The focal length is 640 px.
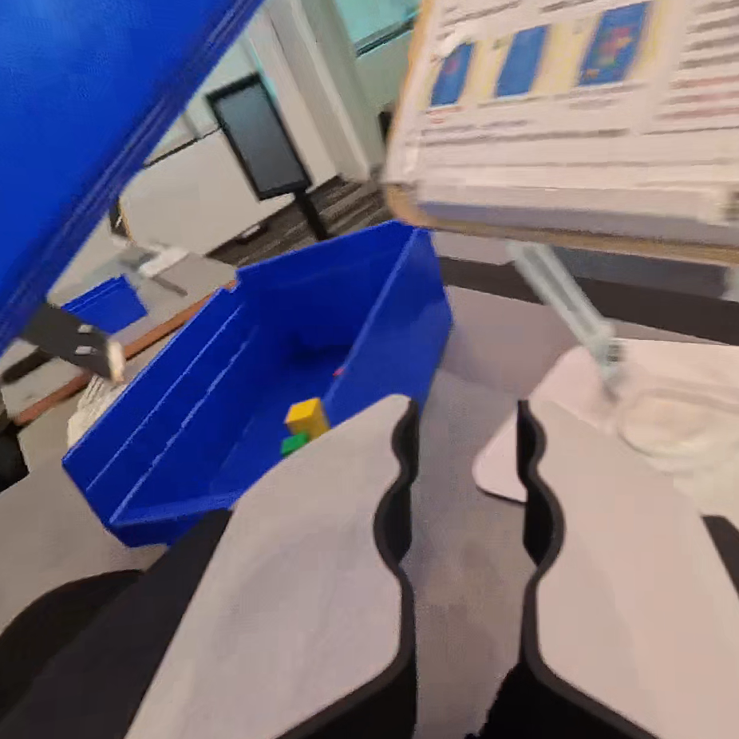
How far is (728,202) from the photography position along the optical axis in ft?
0.645

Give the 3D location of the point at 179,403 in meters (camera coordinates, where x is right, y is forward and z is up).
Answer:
(-0.151, 0.567, -0.034)

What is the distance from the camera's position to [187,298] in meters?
2.125

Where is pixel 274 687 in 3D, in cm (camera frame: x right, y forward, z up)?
(-1.0, 6.8, -3.4)

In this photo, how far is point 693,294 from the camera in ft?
1.579

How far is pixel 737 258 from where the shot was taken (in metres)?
0.211

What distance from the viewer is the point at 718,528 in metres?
0.083

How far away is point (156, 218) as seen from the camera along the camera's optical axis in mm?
5304

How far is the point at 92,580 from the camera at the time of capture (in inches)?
19.48

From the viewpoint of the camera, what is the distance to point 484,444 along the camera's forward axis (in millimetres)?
443

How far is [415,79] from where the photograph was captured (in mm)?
404
